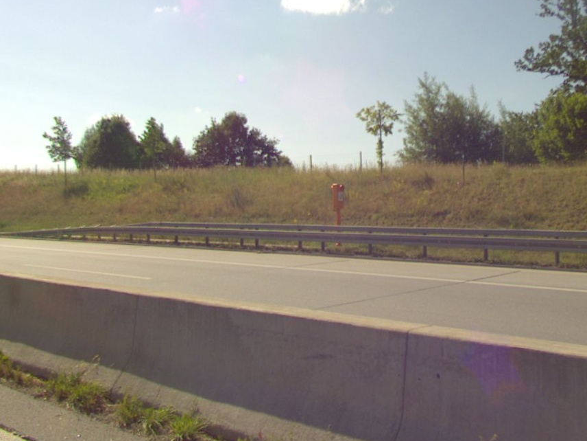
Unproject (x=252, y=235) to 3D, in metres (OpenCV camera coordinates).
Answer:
(-1.46, 0.53, 24.67)

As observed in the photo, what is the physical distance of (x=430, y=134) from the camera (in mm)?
55520

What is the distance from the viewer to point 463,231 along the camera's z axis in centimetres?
1895

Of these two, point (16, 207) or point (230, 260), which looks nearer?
point (230, 260)

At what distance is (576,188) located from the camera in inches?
859

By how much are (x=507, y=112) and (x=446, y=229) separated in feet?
128

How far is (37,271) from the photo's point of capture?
17.9m

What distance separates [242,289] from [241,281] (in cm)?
155

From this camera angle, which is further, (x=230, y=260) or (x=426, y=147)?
(x=426, y=147)

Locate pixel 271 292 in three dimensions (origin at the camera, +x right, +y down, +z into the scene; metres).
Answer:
(-0.40, 1.30, 12.79)

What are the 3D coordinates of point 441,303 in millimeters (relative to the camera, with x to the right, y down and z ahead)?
(2400, 1305, 11003)

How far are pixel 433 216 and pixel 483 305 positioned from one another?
1358 centimetres

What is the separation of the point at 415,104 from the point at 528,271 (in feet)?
142

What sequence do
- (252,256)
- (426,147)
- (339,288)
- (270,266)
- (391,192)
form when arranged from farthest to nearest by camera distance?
1. (426,147)
2. (391,192)
3. (252,256)
4. (270,266)
5. (339,288)

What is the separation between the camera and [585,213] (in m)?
20.3

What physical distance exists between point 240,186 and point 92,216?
9.95 m

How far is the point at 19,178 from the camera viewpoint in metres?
59.5

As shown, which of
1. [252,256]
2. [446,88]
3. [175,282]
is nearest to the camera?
[175,282]

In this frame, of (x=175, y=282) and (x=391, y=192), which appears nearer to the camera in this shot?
(x=175, y=282)

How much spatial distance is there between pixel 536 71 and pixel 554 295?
55175 millimetres

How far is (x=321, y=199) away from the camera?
28.9 meters

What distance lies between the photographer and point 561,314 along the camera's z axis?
9630mm

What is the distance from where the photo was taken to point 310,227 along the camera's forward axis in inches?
904
